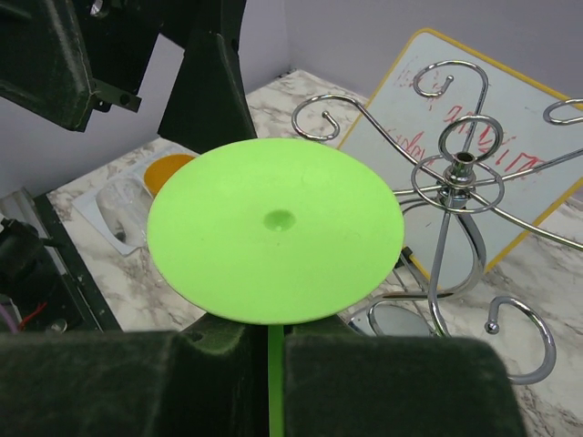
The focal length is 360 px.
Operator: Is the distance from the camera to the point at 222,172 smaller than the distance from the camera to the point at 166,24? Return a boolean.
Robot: True
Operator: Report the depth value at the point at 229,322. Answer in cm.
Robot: 8 cm
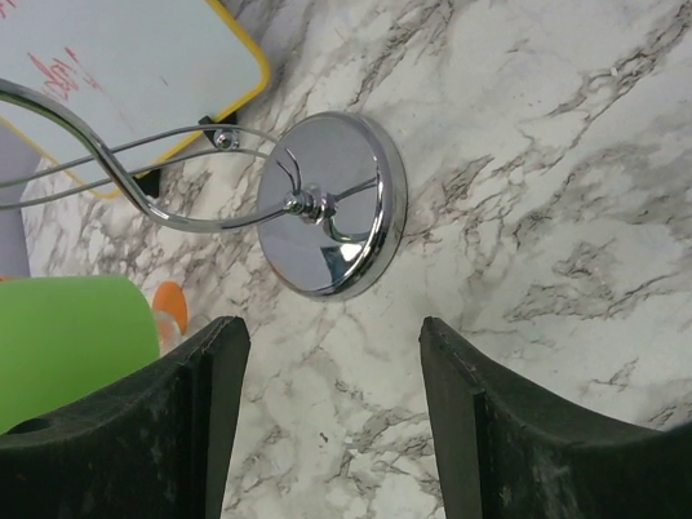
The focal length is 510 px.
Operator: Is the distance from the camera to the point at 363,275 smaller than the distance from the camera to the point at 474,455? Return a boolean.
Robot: False
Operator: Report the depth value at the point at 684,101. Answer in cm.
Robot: 25 cm
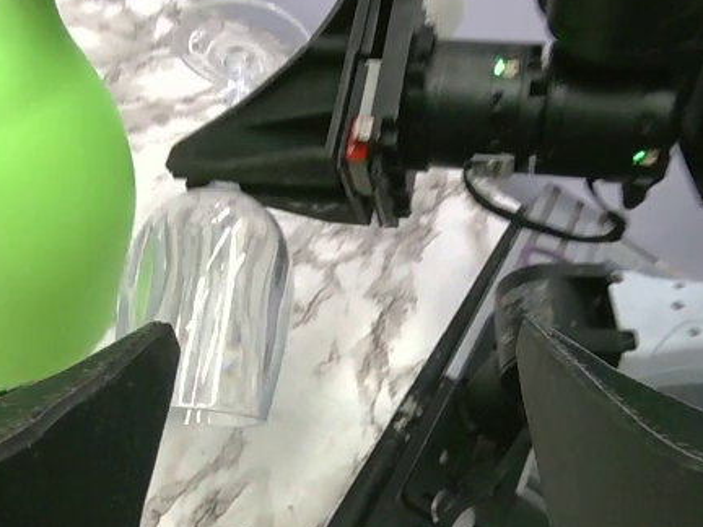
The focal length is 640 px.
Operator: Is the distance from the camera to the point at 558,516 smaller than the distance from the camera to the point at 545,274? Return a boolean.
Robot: True
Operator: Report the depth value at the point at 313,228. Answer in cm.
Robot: 54 cm
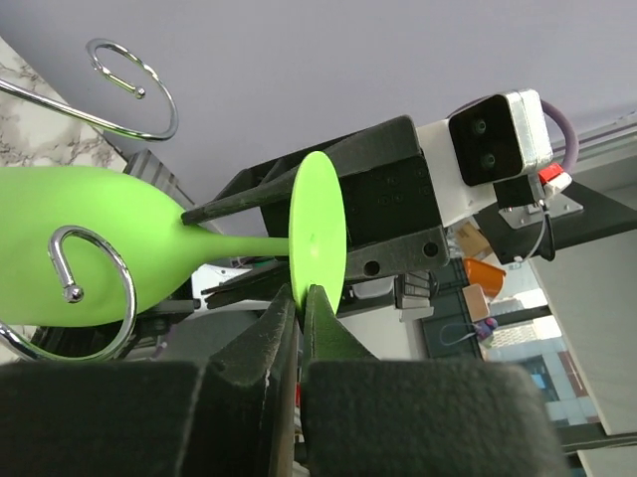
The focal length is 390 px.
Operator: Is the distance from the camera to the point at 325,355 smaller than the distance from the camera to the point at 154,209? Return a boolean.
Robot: True
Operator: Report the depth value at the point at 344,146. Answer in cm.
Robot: 20 cm
